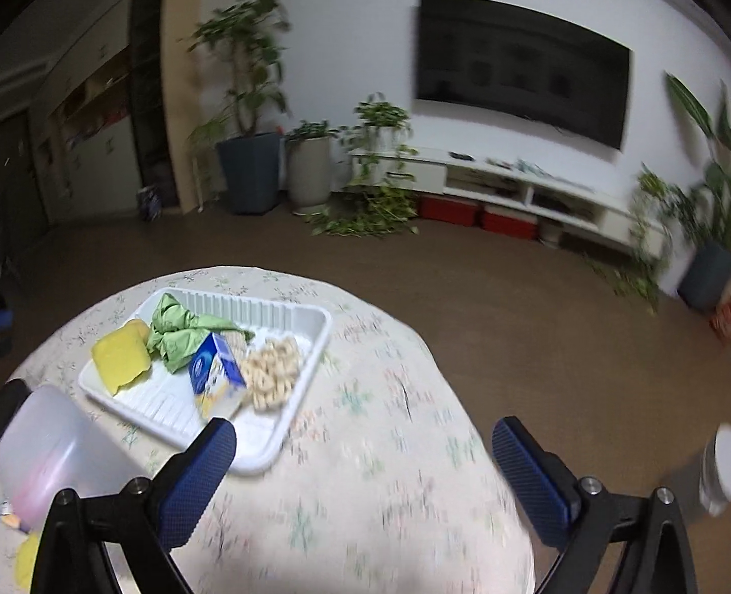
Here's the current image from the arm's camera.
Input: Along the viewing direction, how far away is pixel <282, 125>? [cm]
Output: 172.8 cm
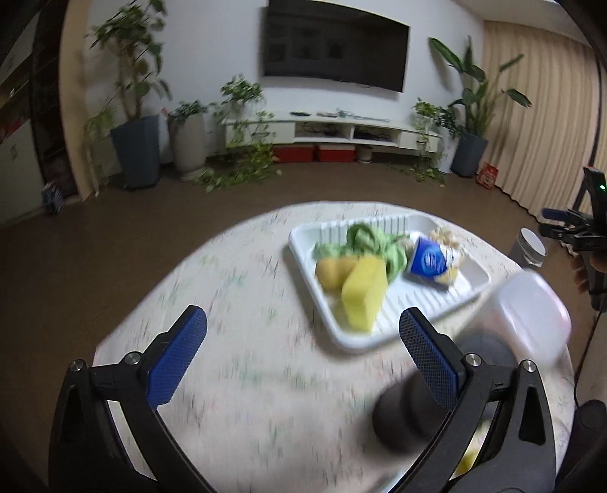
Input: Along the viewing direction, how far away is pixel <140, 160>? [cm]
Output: 131.6 cm
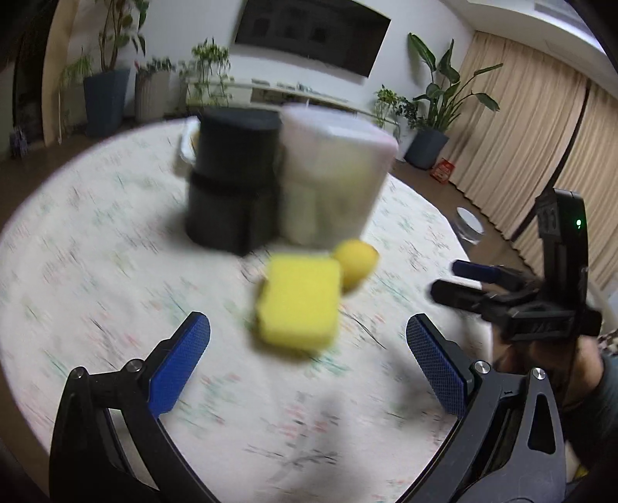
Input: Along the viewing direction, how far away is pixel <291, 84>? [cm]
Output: 179.0 cm
